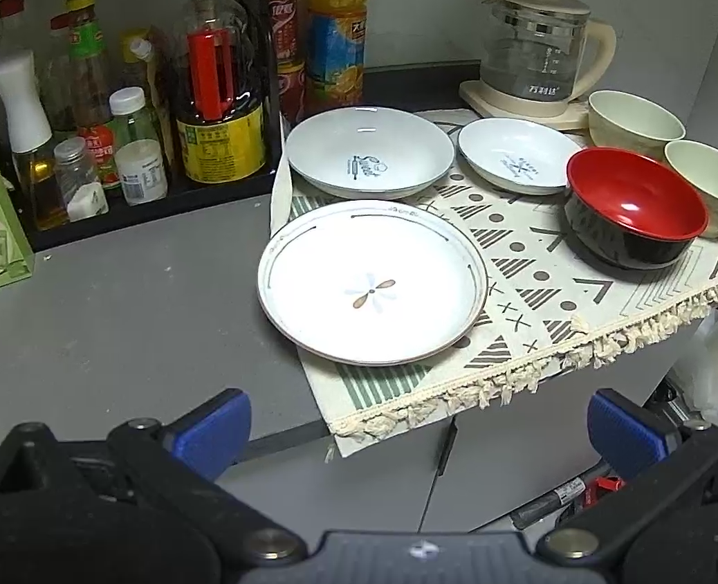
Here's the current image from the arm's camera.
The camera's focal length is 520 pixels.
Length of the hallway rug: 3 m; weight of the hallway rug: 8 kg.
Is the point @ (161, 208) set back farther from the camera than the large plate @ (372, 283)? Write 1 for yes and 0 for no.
1
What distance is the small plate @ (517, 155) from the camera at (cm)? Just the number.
63.6
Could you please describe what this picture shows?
The picture shows a grey countertop with white plates and several bowls on a fringed, patterned cloth, alongside bottles and a glass kettle, with a gripper in the foreground.
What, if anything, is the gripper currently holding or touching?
The gripper is not holding or touching anything.
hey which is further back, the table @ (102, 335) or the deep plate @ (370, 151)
deep plate
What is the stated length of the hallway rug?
3 m
